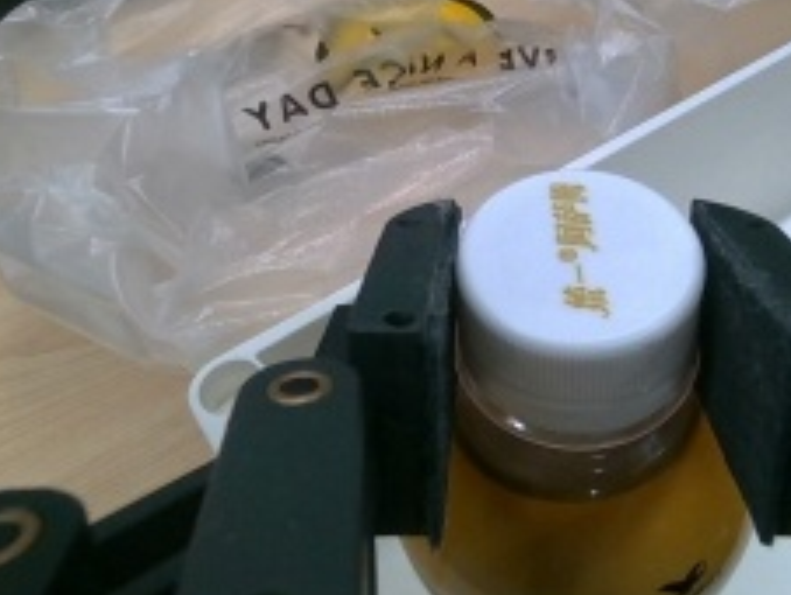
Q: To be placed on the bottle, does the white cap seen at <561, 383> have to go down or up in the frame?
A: down
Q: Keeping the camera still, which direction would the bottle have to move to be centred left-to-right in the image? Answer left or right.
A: left
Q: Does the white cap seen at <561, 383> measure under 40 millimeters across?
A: yes
